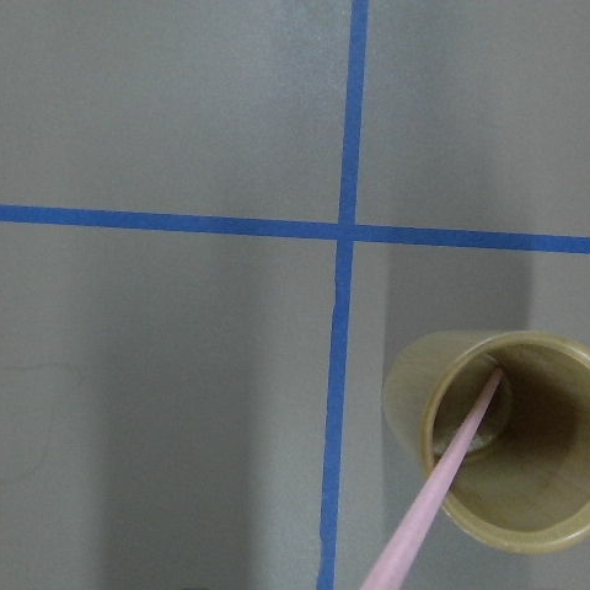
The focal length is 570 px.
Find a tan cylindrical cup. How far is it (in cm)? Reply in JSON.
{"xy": [546, 473], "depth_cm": 25.3}
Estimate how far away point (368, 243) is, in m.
0.343
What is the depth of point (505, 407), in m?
0.329
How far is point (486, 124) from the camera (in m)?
0.347
